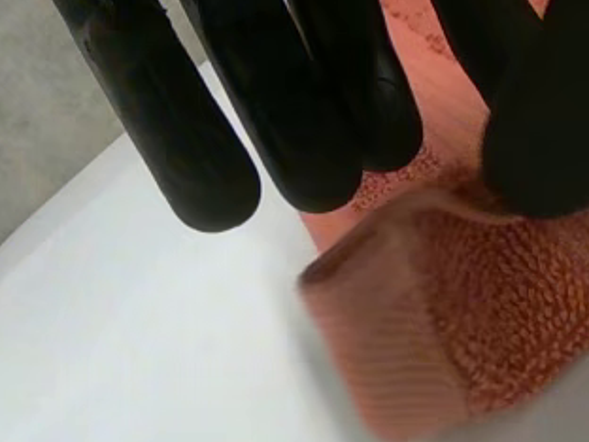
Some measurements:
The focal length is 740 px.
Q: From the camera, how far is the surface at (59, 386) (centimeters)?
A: I'd estimate 29.5 cm.
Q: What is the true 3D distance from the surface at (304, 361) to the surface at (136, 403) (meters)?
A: Roughly 0.075 m in a straight line.
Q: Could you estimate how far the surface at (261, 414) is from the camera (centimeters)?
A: About 17.5 cm from the camera.
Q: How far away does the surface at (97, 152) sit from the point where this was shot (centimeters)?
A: Approximately 65.2 cm.
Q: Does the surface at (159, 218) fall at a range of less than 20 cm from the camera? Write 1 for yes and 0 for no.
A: 0
